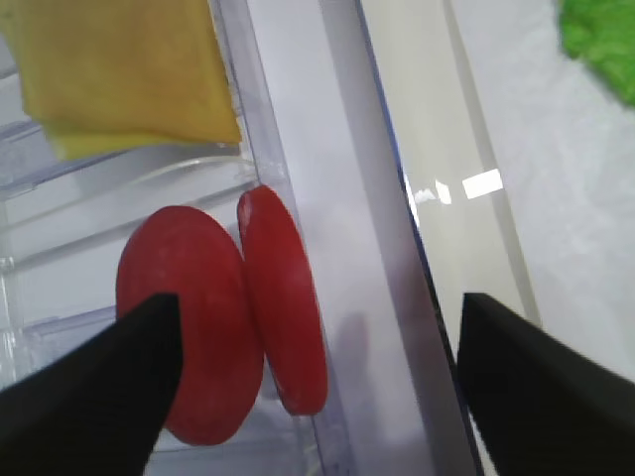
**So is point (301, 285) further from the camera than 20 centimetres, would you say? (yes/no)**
no

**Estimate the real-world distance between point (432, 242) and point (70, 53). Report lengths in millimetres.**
148 millimetres

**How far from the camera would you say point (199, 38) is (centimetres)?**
21.9 centimetres

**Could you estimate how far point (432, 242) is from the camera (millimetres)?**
196 millimetres

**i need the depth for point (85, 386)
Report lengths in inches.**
3.0 inches

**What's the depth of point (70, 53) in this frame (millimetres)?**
164 millimetres

